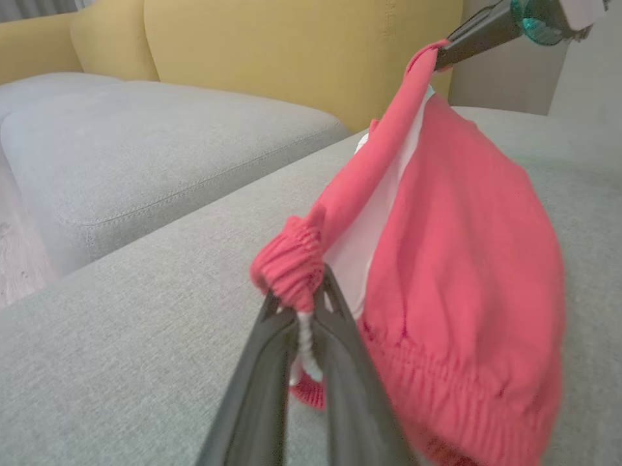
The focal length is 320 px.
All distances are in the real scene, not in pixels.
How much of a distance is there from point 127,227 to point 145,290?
0.235m

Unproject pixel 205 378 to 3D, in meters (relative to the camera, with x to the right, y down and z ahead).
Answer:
(-0.052, 0.072, 0.151)

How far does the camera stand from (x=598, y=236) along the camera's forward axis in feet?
0.748

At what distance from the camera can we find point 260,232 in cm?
25.6

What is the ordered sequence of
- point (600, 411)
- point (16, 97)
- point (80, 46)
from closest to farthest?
point (600, 411) < point (16, 97) < point (80, 46)

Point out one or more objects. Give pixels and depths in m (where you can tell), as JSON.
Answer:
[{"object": "red cloth", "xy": [471, 258]}, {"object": "grey seat", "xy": [146, 142], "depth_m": 0.529}]

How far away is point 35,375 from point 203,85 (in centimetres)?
110.8

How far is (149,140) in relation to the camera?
0.533 metres

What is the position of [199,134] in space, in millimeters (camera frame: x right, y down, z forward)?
(-192, -169, 546)

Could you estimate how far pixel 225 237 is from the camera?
0.840ft

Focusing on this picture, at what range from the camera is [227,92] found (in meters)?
0.907

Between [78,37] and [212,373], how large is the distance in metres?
2.413

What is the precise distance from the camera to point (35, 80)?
159.6 centimetres

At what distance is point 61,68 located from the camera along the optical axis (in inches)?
75.42

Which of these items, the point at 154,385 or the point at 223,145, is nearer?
the point at 154,385

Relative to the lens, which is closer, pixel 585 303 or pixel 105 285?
pixel 585 303

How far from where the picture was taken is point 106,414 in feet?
0.456

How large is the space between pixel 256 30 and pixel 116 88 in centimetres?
56.0
